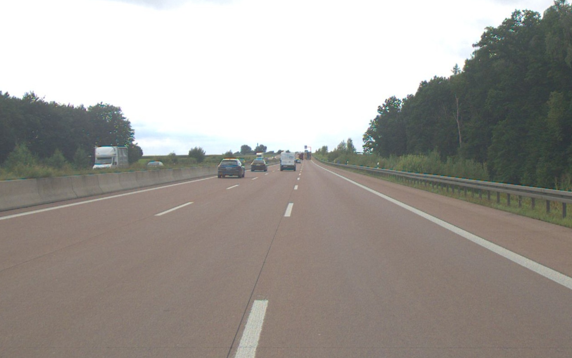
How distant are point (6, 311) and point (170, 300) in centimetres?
161

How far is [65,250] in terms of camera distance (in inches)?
486

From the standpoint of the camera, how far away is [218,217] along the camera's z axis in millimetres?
19432

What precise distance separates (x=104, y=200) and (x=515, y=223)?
15178 mm

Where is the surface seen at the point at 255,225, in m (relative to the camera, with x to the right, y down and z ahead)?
(-0.70, 1.02, 16.99)

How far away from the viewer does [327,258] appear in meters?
11.4

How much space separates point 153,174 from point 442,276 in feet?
113

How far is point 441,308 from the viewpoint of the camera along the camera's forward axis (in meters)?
7.58

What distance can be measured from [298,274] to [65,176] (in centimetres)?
1970

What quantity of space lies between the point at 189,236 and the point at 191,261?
355 cm

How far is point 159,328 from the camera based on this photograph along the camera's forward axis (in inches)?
266

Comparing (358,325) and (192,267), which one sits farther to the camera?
(192,267)

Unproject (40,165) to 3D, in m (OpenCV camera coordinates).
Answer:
(-8.16, -0.45, 24.83)

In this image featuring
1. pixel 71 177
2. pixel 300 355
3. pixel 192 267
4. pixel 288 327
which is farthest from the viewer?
pixel 71 177

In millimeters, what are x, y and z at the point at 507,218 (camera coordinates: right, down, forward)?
(5943, 1002, 19215)

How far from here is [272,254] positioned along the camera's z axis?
1186 cm

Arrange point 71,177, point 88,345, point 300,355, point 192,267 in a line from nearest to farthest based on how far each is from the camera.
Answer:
point 300,355 → point 88,345 → point 192,267 → point 71,177

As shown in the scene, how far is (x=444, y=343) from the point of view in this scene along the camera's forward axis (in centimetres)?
609

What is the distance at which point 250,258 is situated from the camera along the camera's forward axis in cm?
1136

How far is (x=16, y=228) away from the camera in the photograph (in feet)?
53.6

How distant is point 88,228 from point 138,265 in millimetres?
5930

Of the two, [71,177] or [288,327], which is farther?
[71,177]

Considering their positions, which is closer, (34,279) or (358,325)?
(358,325)
